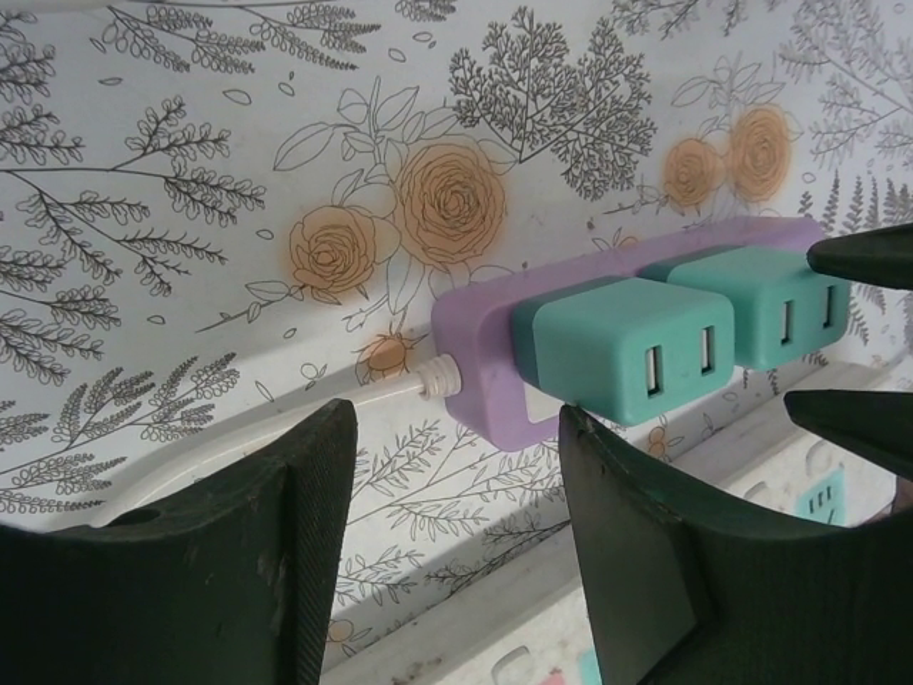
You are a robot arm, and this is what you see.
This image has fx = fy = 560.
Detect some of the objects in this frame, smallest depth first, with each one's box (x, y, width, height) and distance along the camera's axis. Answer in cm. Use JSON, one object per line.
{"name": "teal toy plug block", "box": [511, 277, 224, 148], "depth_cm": 12.6}
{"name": "teal toy plug block", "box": [638, 245, 212, 125], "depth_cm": 14.9}
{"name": "purple toy power strip", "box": [431, 217, 392, 234], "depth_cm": 16.3}

